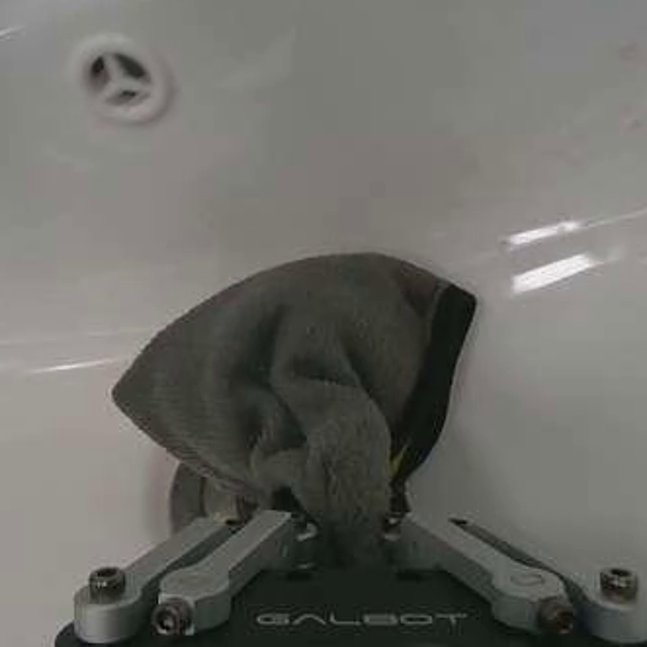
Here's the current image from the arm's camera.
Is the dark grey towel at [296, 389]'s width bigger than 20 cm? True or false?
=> False
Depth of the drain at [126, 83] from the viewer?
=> About 22.4 cm
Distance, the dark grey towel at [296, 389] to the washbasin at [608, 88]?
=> About 11.5 cm
